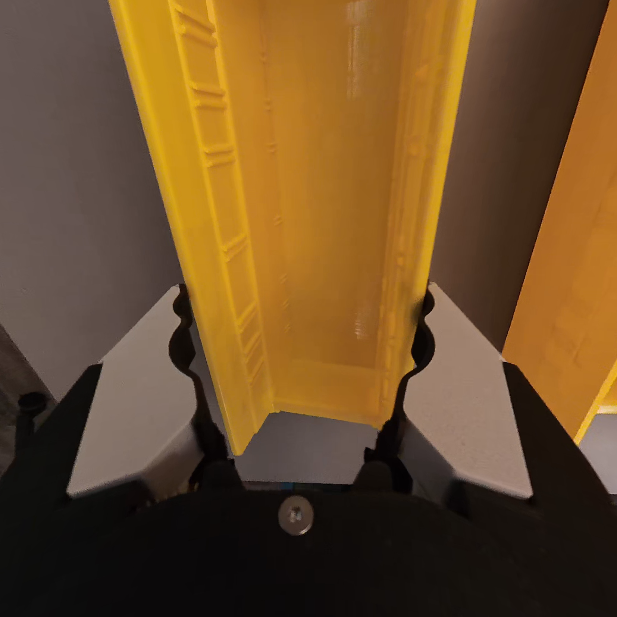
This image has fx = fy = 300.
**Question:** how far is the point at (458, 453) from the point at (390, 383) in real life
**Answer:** around 11.1 centimetres

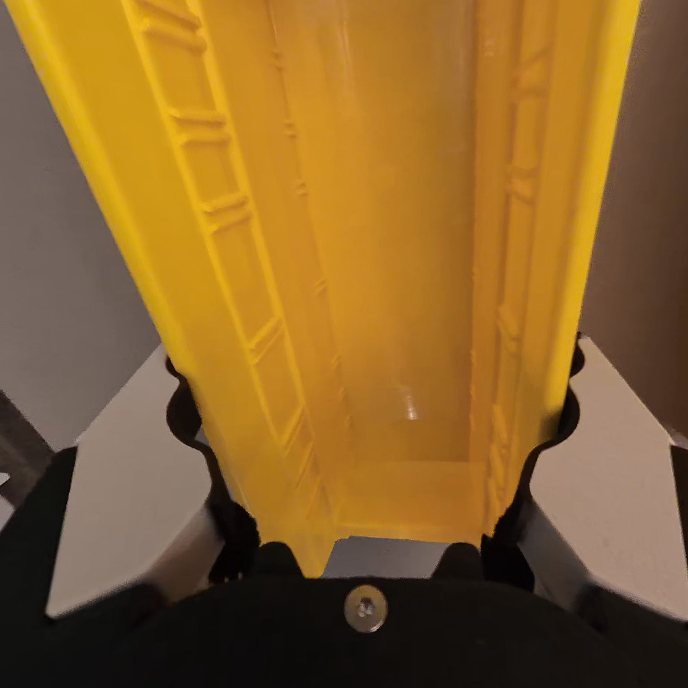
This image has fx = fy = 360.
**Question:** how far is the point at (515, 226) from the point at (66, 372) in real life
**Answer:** around 30.3 centimetres

